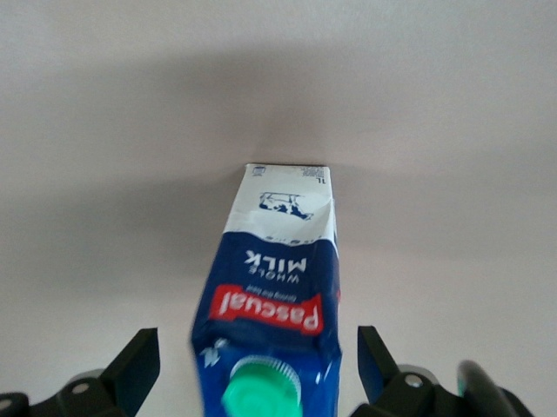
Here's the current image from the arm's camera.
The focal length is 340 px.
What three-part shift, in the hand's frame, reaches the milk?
right by 0.4 inches, up by 0.6 inches, forward by 0.7 inches
